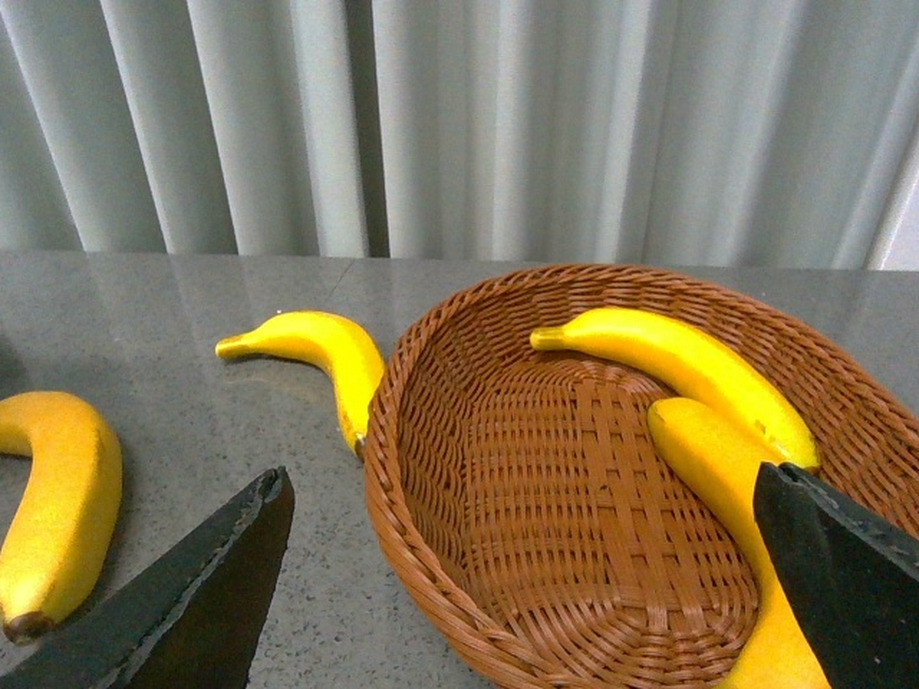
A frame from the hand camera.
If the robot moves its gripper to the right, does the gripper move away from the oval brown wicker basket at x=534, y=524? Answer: no
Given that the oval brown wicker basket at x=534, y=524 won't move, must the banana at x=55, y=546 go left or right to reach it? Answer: right
